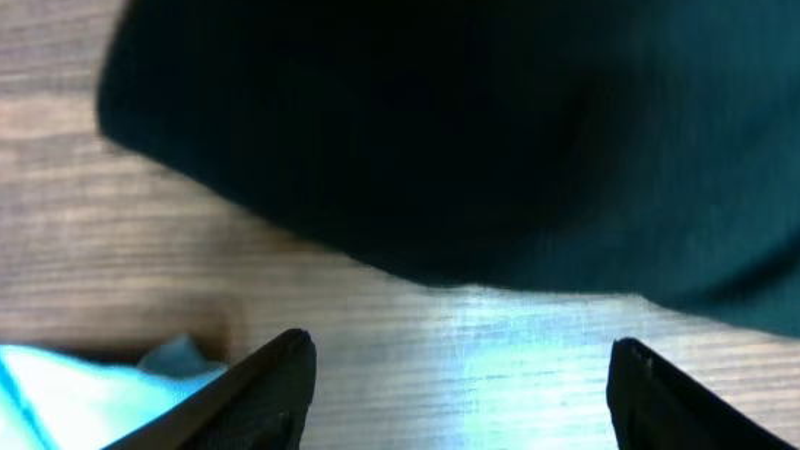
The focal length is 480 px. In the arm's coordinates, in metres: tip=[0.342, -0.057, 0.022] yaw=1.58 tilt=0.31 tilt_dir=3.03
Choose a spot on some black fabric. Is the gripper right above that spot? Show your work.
Black fabric: at (583, 107)
Where the gripper would land: (458, 299)
Error right in the image ≈ 0.029 m
Error up in the image ≈ 0.051 m
Image right, in the arm's axes = (cos(yaw), sin(yaw)) = (cos(1.58), sin(1.58)) = (-0.009, 1.000)
Image up, in the arm's axes = (-sin(yaw), cos(yaw)) = (-1.000, -0.009)
Move = error right × image right + error up × image up = 0.029 × (-0.009, 1.000) + 0.051 × (-1.000, -0.009) = (-0.051, 0.029) m
New position = tip + move = (0.342, -0.057) + (-0.051, 0.029) = (0.291, -0.028) m
Distance to move = √((-0.051)² + 0.029²) = 0.059 m
Lined up (within 0.02 m)? 0.059 ≥ 0.02, so no
